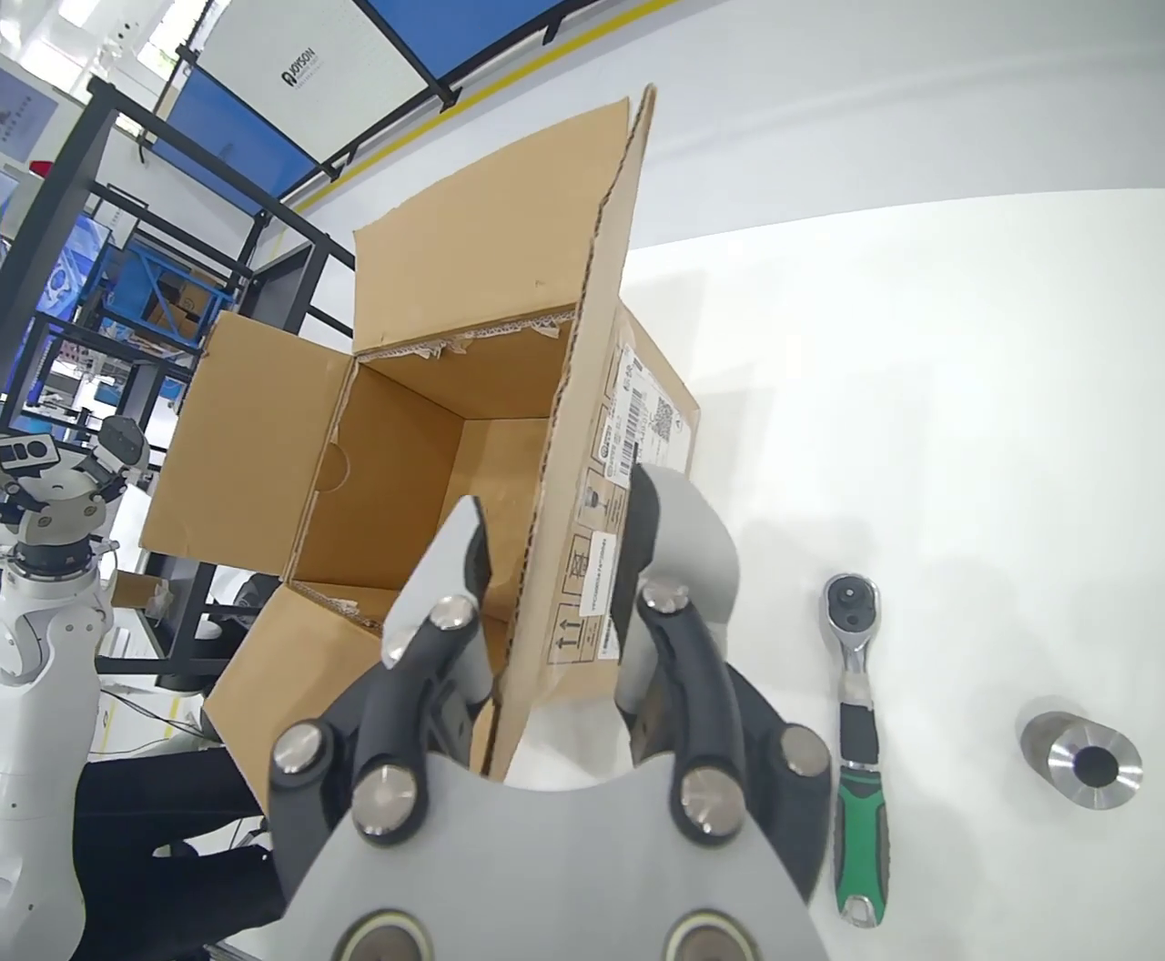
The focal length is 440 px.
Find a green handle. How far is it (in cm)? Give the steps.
Location: (855, 726)
Endpoints: (848, 575), (864, 928)
Apparent size = sqrt((864 - 848)**2 + (928 - 575)**2) = 353 px
Actual size ~ 19.6 cm
Depth = focal length * actual size / apparent size = 440 * 19.6 / 353 = 24.4 cm
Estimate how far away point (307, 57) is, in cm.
232.1
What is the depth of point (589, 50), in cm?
184.4
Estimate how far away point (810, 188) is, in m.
1.11
